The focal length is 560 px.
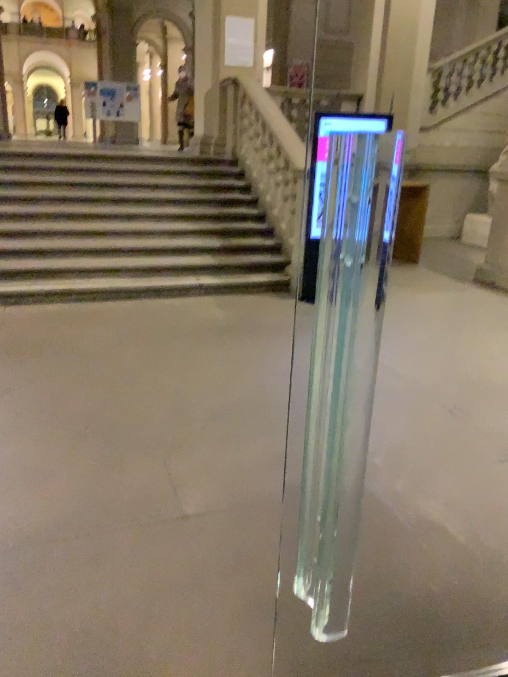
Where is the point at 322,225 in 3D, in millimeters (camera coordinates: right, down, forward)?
(146, -223, 1176)

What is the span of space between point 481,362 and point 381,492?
2150 millimetres

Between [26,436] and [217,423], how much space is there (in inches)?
41.0

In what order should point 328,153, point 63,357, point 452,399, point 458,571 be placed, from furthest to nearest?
point 63,357, point 452,399, point 458,571, point 328,153

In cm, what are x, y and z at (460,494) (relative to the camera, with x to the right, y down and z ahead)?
(99, 78, 268)

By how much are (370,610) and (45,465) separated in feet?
5.47

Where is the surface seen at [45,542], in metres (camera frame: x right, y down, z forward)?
(-0.82, 0.84, 2.22)

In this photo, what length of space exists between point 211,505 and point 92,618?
0.75 m

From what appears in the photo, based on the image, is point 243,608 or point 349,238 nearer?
point 349,238

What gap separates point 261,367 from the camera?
411 cm

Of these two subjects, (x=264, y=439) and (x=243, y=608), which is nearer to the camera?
(x=243, y=608)

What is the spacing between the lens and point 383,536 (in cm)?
235

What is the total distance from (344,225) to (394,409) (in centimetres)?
267

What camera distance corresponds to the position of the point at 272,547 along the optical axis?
225 cm

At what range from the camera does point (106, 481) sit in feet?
8.68

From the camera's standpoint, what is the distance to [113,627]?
184 cm

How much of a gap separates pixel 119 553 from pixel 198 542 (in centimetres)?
31

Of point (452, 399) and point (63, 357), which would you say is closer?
point (452, 399)

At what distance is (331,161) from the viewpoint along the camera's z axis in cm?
114

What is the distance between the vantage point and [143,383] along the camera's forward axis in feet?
12.3

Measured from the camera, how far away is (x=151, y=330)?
4.79 m

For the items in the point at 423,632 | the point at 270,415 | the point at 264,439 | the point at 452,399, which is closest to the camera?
the point at 423,632

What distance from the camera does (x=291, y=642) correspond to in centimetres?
183
